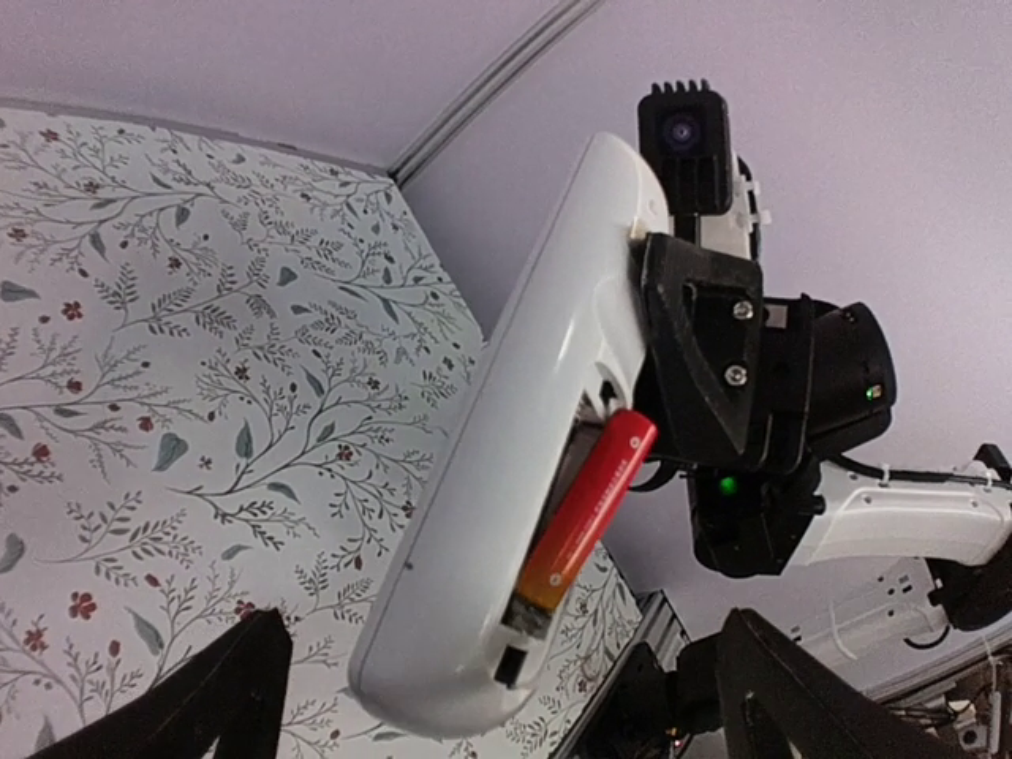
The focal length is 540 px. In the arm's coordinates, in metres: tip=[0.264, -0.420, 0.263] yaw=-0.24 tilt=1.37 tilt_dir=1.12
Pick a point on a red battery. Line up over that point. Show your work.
Red battery: pixel (589, 503)
Spot straight below the gripper: (503, 650)
Error right in the picture ≈ -0.002 m
Error up in the picture ≈ 0.023 m
Picture right, in the arm's axes = (cos(yaw), sin(yaw)) = (cos(-0.24), sin(-0.24)) = (0.971, -0.238)
Picture up, in the arm's axes = (-sin(yaw), cos(yaw)) = (0.238, 0.971)
Move = error right · picture right + error up · picture up = -0.002 · (0.971, -0.238) + 0.023 · (0.238, 0.971) = (0.004, 0.023) m
Target = tip + move = (0.264, -0.420) + (0.004, 0.023) = (0.268, -0.397) m
Distance to move = √(0.004² + 0.023²) = 0.023 m
Lined up already (within 0.02 m)? 0.023 ≥ 0.02, so no
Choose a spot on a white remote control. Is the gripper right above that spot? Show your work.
White remote control: pixel (492, 476)
Spot straight below the gripper: (503, 650)
Error right in the picture ≈ -0.024 m
Error up in the picture ≈ 0.019 m
Picture right, in the arm's axes = (cos(yaw), sin(yaw)) = (cos(-0.24), sin(-0.24)) = (0.971, -0.238)
Picture up, in the arm's axes = (-sin(yaw), cos(yaw)) = (0.238, 0.971)
Move = error right · picture right + error up · picture up = -0.024 · (0.971, -0.238) + 0.019 · (0.238, 0.971) = (-0.019, 0.024) m
Target = tip + move = (0.264, -0.420) + (-0.019, 0.024) = (0.245, -0.396) m
Distance to move = √((-0.019)² + 0.024²) = 0.031 m
Lined up (within 0.02 m)? 0.031 ≥ 0.02, so no
